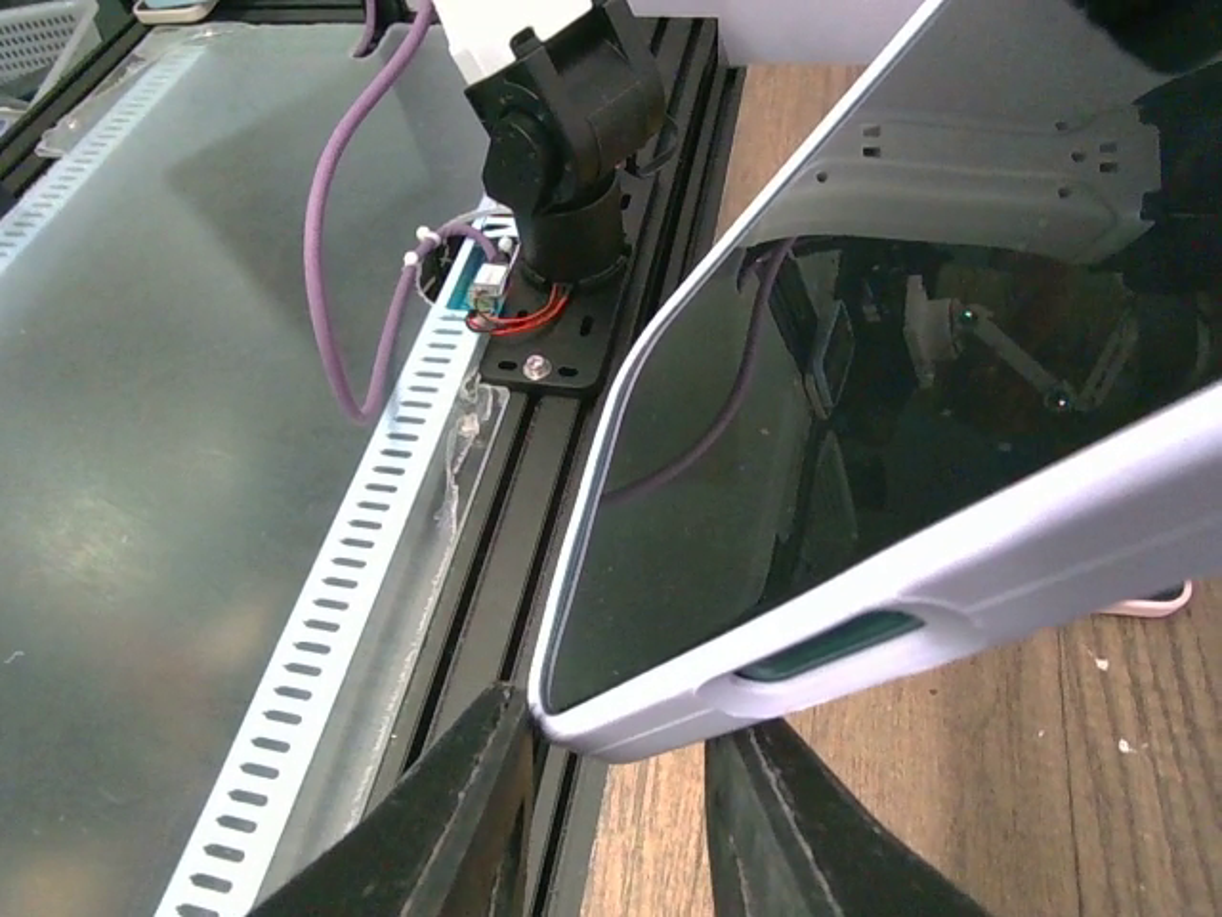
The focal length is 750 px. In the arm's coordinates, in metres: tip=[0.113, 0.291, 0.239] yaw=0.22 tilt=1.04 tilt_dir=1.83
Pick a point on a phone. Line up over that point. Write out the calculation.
Phone: pixel (909, 434)
Where the gripper would land: (619, 727)
Offset right in the picture ≈ 0.026 m
Offset up in the picture ≈ 0.009 m
Picture right, in the arm's axes = (cos(yaw), sin(yaw)) = (cos(0.22), sin(0.22)) = (0.976, 0.218)
Picture up, in the arm's axes = (-sin(yaw), cos(yaw)) = (-0.218, 0.976)
Move = offset right * picture right + offset up * picture up = 0.026 * (0.976, 0.218) + 0.009 * (-0.218, 0.976) = (0.023, 0.014) m
Target = tip + move = (0.113, 0.291) + (0.023, 0.014) = (0.136, 0.305) m
Distance to move = sqrt(0.023^2 + 0.014^2) = 0.027 m
Lined up to begin with (within 0.02 m)? 0.027 >= 0.02, so no
